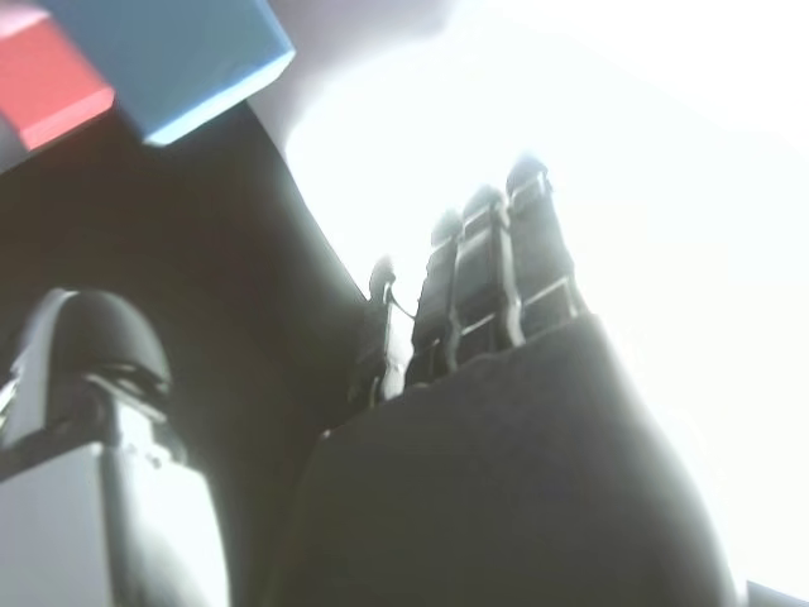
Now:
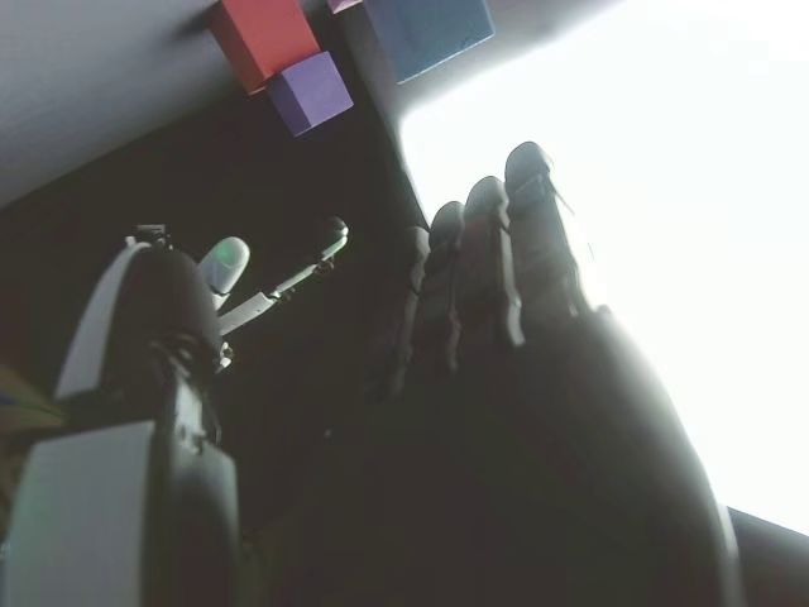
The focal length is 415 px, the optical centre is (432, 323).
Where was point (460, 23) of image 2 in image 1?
[228, 36]
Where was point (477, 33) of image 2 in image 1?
[261, 52]
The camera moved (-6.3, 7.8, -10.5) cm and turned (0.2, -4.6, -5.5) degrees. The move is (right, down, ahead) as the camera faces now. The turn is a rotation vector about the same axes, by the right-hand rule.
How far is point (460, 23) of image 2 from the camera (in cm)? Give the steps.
Same point in image 1: (228, 36)
Lens distortion: small
Without the rotation = (228, 36) rotated by (-0.2, 4.6, 5.5) degrees = (295, 31)
Disparity in x = 295 − 460 = -165 px
Pixels from centre = 295 − 432 = -137 px
Depth = (focal length × move right − pixels from centre × move ahead) / disparity = (415 × (-6.3) − (-137) × (-10.5)) / (-165) = (-2614.5 − 1438.5) / (-165) = -4053 / (-165) = 24.6 cm
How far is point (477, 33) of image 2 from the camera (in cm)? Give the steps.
Same point in image 1: (261, 52)
Lens distortion: small
Without the rotation = (261, 52) rotated by (-0.2, 4.6, 5.5) degrees = (325, 48)
Disparity in x = 325 − 477 = -152 px
Pixels from centre = 325 − 432 = -107 px
Depth = (focal length × move right − pixels from centre × move ahead) / disparity = (415 × (-6.3) − (-107) × (-10.5)) / (-152) = (-2614.5 − 1123.5) / (-152) = -3738 / (-152) = 24.6 cm
